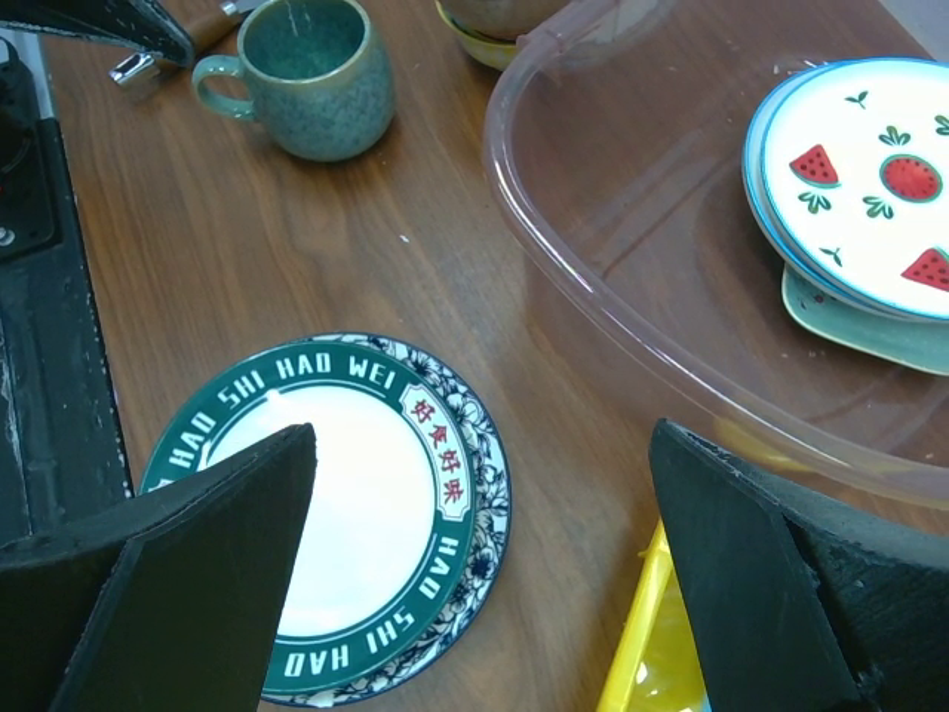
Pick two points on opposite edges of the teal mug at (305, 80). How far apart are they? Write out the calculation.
True span ≈ 14.2 cm
Edge pixels: (193, 80), (392, 80)
Span in pixels = 392 − 193 = 199 px
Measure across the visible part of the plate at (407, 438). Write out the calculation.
True span ≈ 19.7 cm
Edge pixels: (257, 355), (424, 635)
Span in pixels = √((424 − 257)² + (635 − 355)²) = 326 px
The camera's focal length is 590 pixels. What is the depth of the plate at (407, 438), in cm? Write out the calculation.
Depth = focal length × true span ÷ span in pixels = 590 × 19.7 ÷ 326 = 35.7 cm
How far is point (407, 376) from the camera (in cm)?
36.3
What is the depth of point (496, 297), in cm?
41.6
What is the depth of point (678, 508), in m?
0.128
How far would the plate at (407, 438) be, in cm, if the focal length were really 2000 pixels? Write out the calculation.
Depth = focal length × true span ÷ span in pixels = 2000 × 19.7 ÷ 326 = 120.9 cm
